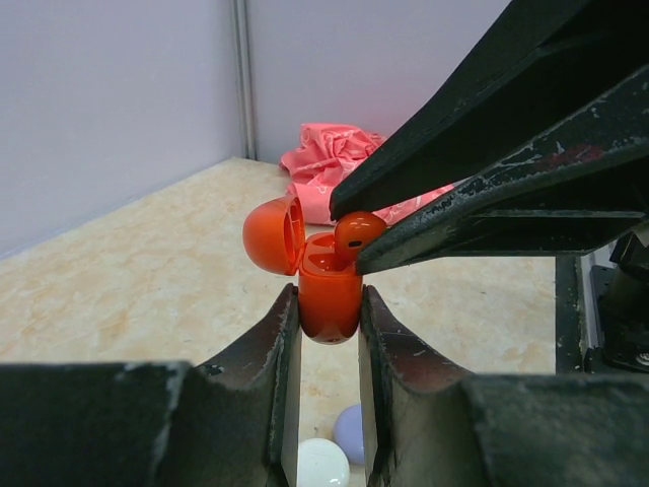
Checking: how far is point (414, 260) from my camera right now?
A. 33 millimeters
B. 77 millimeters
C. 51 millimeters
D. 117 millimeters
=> D
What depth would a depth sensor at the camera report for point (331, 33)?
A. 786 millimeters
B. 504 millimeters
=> A
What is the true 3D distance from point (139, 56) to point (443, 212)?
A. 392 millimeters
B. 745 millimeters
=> B
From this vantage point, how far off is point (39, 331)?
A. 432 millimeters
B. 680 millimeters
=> A
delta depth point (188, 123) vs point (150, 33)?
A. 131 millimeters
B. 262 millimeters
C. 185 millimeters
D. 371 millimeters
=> A
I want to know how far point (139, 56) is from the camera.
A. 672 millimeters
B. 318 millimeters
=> A
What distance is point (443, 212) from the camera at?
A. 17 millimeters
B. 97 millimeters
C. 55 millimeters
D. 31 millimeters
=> B
